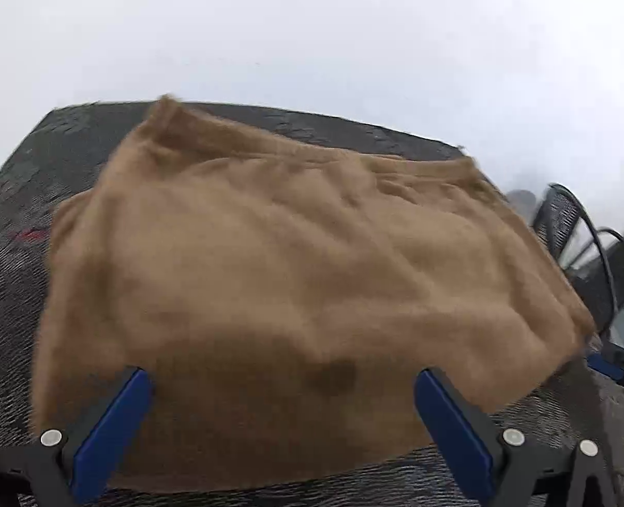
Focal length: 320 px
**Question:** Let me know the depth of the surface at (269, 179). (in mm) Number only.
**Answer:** 255

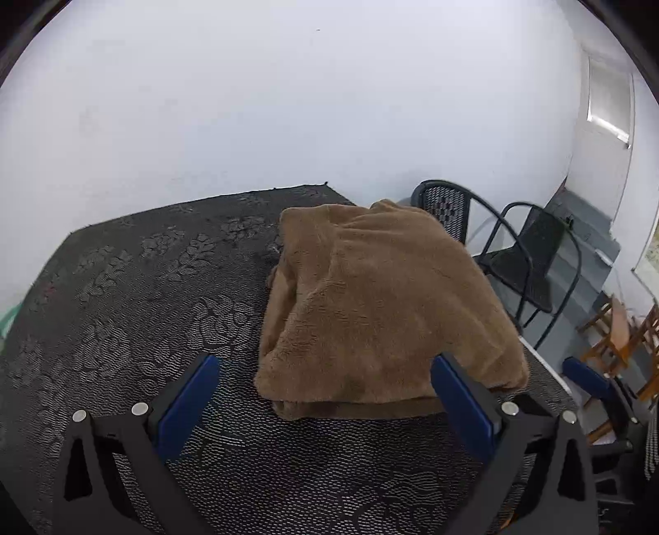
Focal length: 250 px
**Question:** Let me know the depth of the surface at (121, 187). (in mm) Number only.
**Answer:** 432

